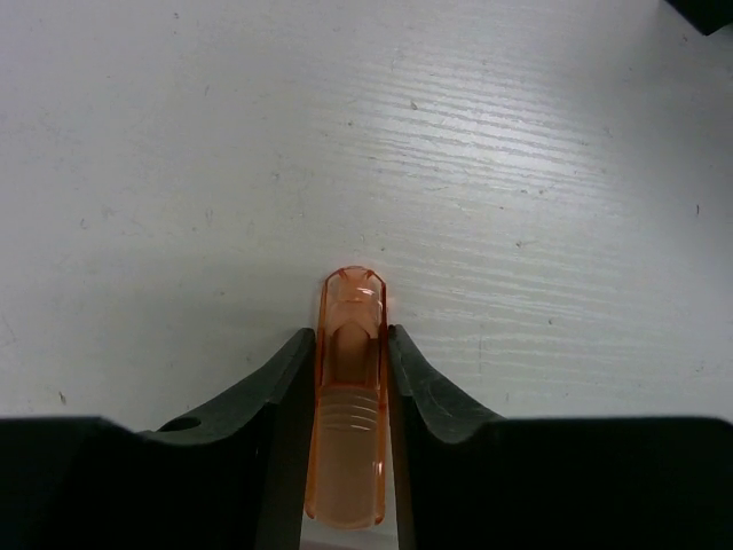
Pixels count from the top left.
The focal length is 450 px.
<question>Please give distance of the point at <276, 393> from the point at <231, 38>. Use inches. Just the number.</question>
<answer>4.5</answer>
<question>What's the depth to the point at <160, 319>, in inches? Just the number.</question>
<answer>6.0</answer>
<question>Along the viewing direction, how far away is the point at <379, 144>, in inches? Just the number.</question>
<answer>5.8</answer>
